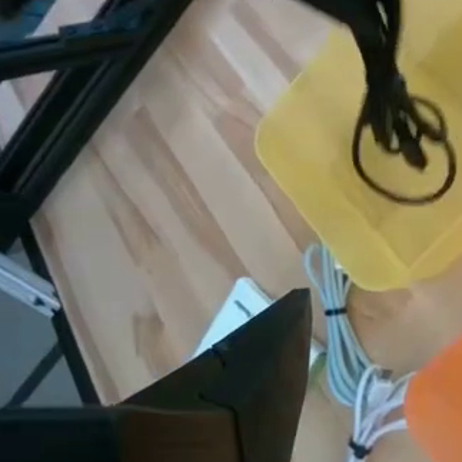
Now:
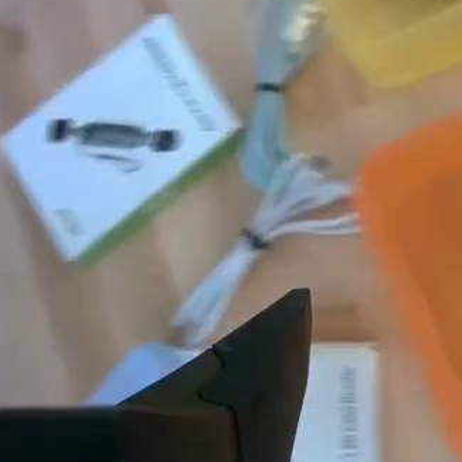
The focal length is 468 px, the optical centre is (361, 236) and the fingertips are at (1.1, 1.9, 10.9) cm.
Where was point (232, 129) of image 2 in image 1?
[315, 359]
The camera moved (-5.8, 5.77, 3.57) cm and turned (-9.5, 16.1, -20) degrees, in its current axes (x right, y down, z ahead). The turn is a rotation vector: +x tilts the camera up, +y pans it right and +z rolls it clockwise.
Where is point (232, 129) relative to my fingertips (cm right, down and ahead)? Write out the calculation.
Same point in image 1: (315, 359)
Lens distortion: small
Corrected for the turn = (315, 359) rotated by (9.5, -16.1, 20) degrees = (151, 239)
Shift in y = 239 - 129 = 110 px
Pixels from centre = 239 - 236 = 3 px
Depth = (focal length * move down - pixels from centre * move ahead) / shift = (468 * 5.77 - 3 * 3.57) / 110 = (2700.36 - 10.71) / 110 = 2689.65 / 110 = 24.5 cm
Right of the camera = (x - centre x) * depth / focal length = (232 - 361) * 24.5 / 468 = -6.8 cm
Down from the camera = (y - centre y) * depth / focal length = (129 - 236) * 24.5 / 468 = -5.6 cm
Offset = (right, down, depth) - fingertips = (-6.8, -5.6, 24.5) - (1.1, 1.9, 10.9) = (-7.9, -7.5, 13.6) cm
Between the fingers? no
